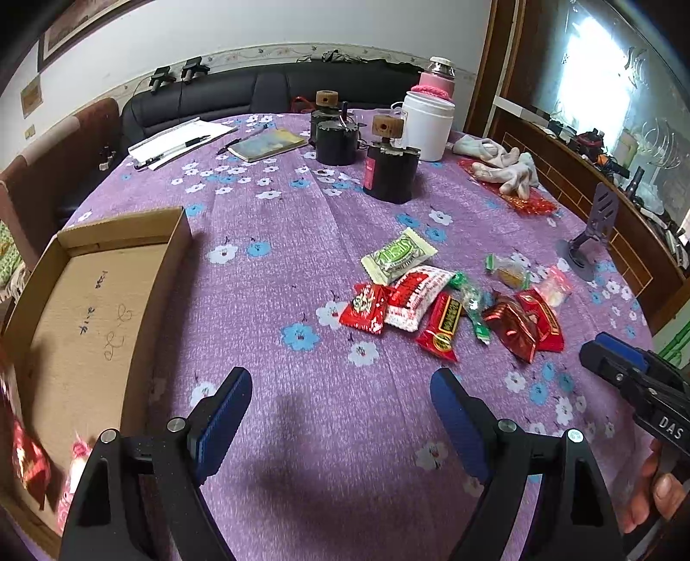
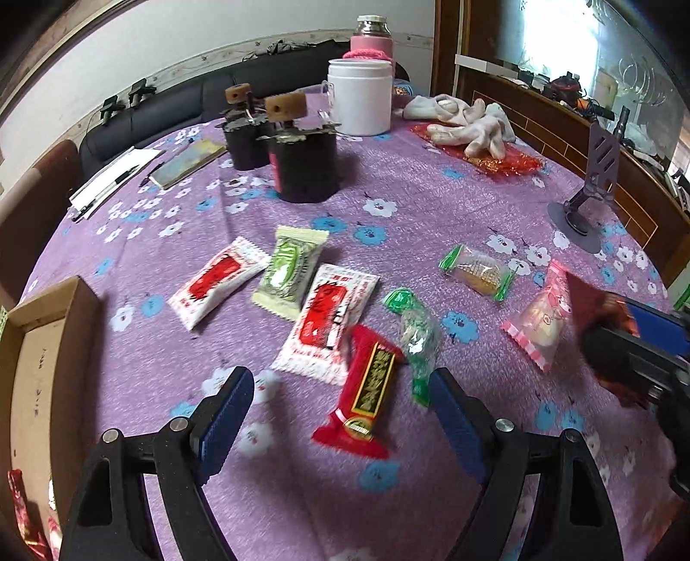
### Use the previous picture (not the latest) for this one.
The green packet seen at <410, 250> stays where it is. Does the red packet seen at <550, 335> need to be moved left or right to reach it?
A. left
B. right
A

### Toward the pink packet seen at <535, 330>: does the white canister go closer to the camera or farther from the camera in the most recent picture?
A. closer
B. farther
A

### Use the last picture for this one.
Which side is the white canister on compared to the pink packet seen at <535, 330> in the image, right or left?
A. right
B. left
B

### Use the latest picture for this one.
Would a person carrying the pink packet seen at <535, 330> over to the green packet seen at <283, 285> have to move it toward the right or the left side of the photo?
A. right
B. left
B

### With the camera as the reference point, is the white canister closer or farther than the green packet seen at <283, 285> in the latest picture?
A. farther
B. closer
A

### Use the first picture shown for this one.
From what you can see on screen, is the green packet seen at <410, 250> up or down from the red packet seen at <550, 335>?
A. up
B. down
A

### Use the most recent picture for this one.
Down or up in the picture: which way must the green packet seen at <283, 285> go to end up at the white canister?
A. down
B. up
B

